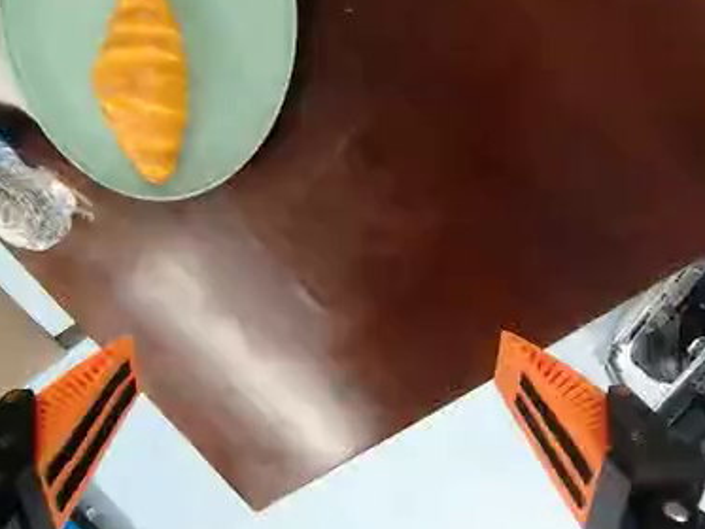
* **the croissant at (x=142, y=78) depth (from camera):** 0.29 m
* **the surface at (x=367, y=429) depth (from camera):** 0.40 m
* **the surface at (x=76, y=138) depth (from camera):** 0.36 m
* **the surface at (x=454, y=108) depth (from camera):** 0.29 m
